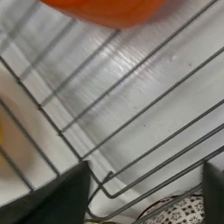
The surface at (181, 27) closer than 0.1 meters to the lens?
no
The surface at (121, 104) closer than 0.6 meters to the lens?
yes
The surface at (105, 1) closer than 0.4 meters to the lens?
yes
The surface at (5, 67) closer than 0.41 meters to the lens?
yes
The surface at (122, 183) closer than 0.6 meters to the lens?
yes
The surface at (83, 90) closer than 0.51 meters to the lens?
yes
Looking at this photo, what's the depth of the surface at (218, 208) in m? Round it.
0.10
